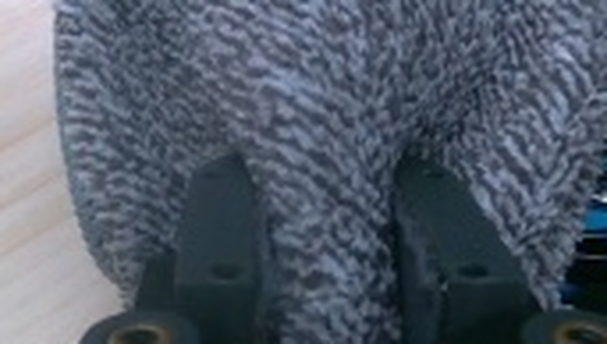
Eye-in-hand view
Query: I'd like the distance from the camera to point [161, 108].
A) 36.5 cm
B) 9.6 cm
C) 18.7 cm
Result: B) 9.6 cm
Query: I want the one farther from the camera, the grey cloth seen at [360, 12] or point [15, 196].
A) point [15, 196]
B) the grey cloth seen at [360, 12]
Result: A) point [15, 196]
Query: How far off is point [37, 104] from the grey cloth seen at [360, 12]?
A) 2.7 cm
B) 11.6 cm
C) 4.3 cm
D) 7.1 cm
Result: B) 11.6 cm
